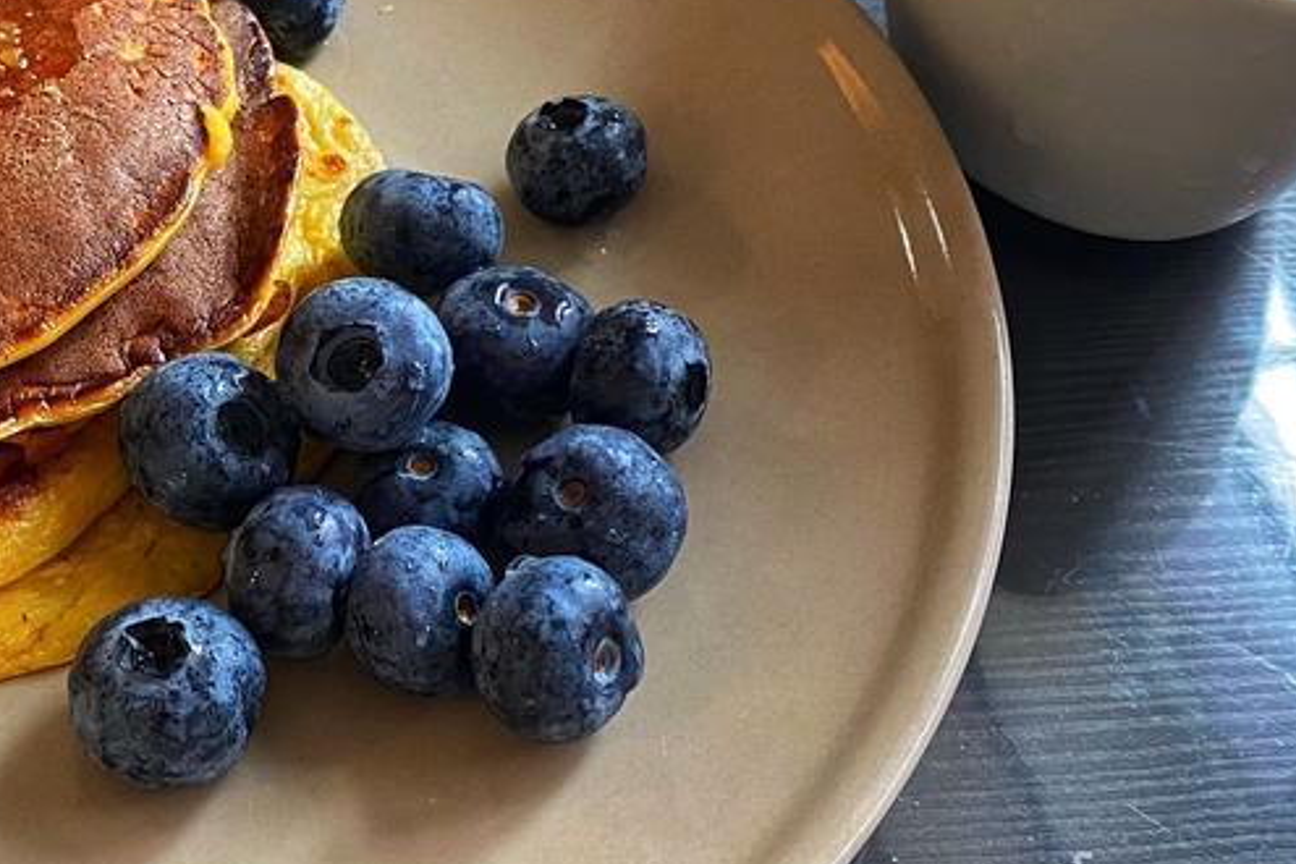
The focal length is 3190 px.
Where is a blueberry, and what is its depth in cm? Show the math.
Position in the image: (166, 689)
Opposite edges: (74, 726), (257, 653)
Span in pixels = √((257 − 74)² + (726 − 653)²) = 197 px
True span ≈ 2.2 cm
Distance = focal length × true span / span in pixels = 3190 × 2.2 / 197 = 35.6 cm
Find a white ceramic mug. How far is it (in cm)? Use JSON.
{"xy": [1145, 14], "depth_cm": 38.4}
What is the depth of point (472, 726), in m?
0.359
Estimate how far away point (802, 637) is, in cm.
36.2
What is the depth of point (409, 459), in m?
0.373
